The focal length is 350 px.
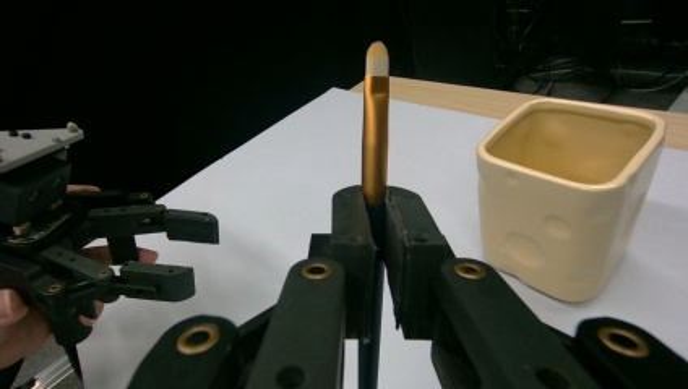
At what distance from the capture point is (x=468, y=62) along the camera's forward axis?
4.960 ft

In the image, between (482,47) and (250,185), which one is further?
(482,47)

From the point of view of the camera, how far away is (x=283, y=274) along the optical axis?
33.4cm

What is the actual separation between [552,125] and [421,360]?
7.38 inches

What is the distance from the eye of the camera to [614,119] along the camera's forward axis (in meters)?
0.215

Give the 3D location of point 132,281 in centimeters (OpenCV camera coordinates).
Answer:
(-12.0, 5.0, 19.9)

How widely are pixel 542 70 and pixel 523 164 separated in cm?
172.5

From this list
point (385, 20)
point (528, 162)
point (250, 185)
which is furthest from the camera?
point (385, 20)

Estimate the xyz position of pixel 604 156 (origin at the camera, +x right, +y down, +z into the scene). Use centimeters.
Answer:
(17.5, -2.5, 23.5)

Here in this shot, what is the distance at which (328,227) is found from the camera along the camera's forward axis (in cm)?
36.7

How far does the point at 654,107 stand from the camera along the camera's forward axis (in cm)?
129.0

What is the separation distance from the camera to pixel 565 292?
8.96 inches

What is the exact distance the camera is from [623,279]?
24.2 cm

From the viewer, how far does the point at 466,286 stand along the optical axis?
0.066 metres

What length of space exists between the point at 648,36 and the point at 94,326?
2.195 metres

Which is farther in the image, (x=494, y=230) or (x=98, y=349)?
(x=98, y=349)

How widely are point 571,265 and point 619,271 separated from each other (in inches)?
2.80

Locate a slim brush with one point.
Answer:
(375, 122)
